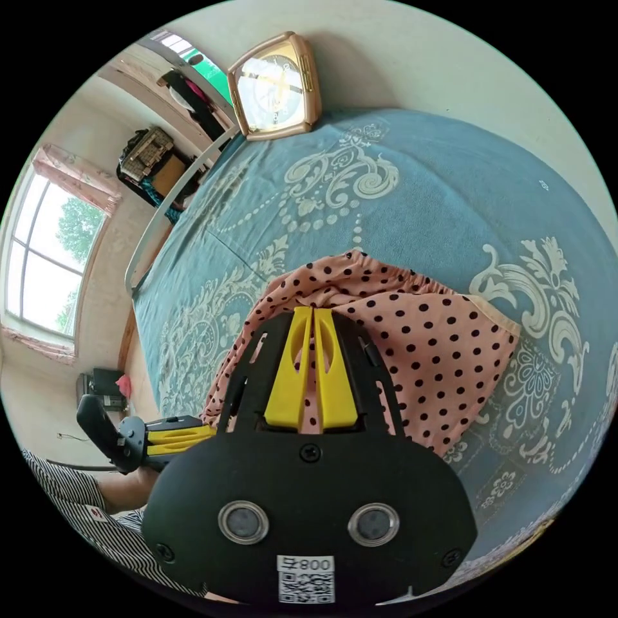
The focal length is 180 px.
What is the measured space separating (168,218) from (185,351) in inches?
113.74

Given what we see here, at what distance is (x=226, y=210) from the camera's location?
0.433 meters

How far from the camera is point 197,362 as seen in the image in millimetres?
332

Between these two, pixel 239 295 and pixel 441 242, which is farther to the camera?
pixel 239 295

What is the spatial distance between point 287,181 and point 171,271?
0.479m

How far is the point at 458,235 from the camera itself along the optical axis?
18.1 centimetres

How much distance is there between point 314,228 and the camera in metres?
0.283

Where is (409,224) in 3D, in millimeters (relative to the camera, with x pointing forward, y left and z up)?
(215, -137, 127)

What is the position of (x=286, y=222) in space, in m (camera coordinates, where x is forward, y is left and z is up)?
(0.314, 0.047, 0.175)

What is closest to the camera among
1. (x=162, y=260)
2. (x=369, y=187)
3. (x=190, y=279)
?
(x=369, y=187)

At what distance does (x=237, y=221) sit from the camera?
391mm

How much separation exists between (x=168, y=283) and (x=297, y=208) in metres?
0.493

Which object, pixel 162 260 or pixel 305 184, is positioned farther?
pixel 162 260

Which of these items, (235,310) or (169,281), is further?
(169,281)

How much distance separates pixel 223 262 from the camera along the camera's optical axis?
14.56 inches

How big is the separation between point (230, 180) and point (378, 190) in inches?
20.90

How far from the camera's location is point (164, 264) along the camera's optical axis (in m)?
0.555

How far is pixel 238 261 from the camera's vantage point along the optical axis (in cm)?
34.6

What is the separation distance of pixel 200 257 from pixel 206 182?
1.588 feet

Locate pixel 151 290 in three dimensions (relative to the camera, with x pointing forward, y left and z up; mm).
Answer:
(566, 658, 102)

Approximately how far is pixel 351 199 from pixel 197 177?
7.310 feet

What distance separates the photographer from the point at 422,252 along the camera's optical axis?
200mm

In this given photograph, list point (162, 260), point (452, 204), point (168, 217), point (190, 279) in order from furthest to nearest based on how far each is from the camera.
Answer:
point (168, 217) → point (162, 260) → point (190, 279) → point (452, 204)
